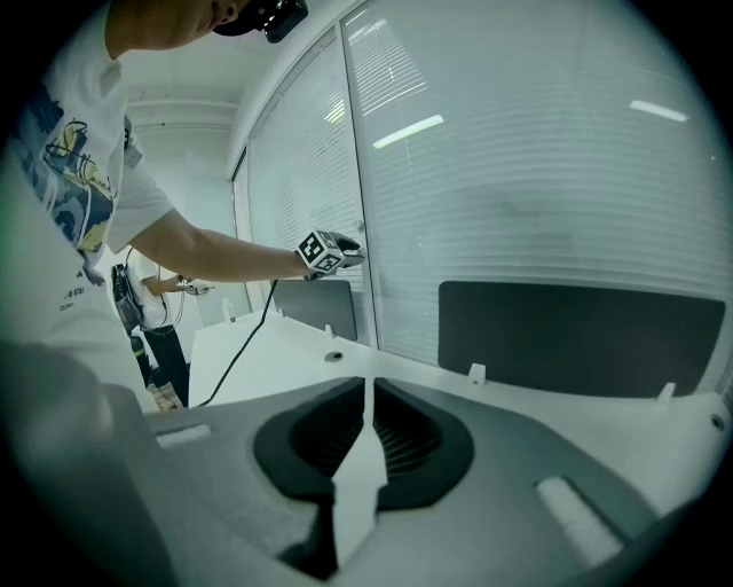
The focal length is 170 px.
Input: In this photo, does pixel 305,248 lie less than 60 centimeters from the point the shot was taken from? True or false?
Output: true
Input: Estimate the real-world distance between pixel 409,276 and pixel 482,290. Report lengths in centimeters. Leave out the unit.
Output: 19.3
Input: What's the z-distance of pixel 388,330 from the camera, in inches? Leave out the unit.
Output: 21.6
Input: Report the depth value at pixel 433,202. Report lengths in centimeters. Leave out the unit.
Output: 37.5
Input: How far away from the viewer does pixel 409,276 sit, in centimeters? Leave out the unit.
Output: 46.2
